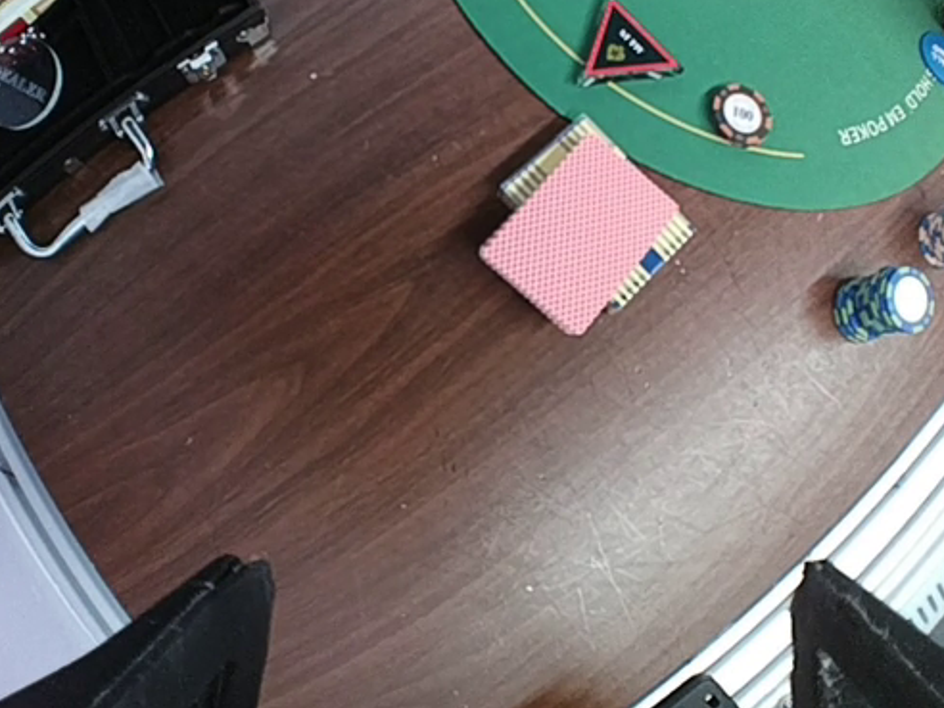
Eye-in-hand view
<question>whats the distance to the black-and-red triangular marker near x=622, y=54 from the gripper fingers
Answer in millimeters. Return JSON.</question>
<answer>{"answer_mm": 341}</answer>
